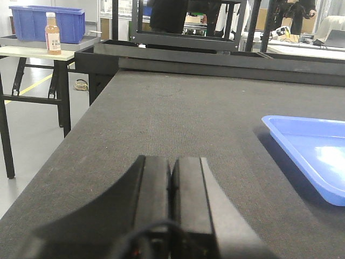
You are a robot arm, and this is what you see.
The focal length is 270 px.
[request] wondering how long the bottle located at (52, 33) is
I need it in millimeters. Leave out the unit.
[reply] 187
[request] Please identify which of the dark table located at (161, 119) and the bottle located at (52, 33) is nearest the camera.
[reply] dark table
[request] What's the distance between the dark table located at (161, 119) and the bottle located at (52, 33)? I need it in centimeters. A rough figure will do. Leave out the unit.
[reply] 83
